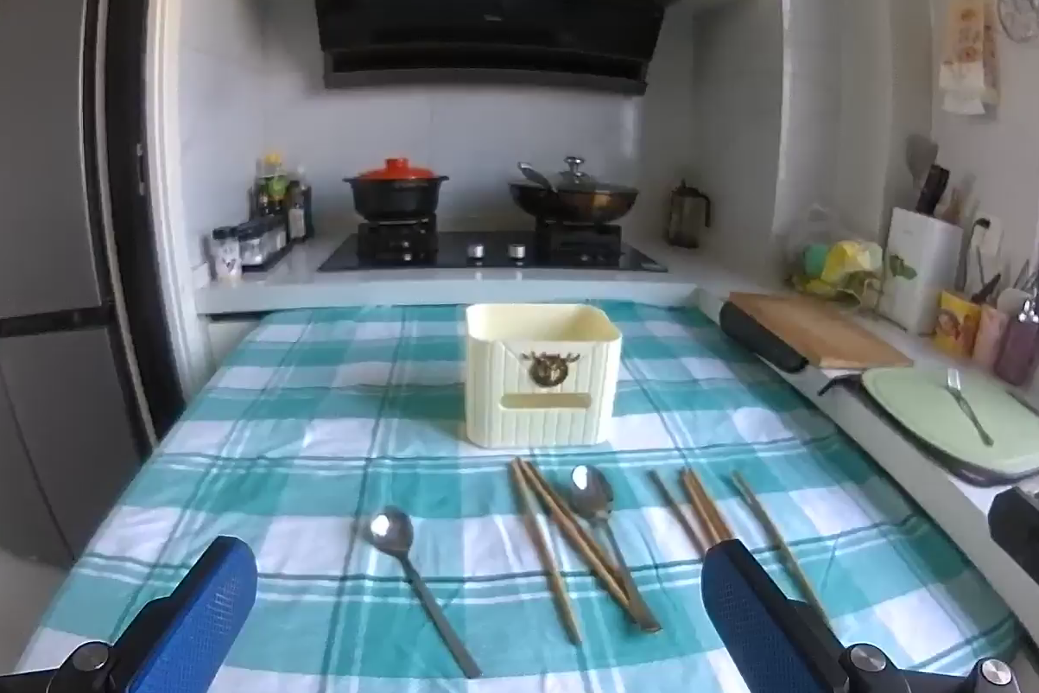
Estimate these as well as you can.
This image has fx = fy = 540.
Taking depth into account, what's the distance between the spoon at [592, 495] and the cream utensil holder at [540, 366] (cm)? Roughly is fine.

14

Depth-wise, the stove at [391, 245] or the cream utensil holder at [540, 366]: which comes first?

cream utensil holder

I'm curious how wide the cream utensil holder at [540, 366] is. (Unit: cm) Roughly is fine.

16

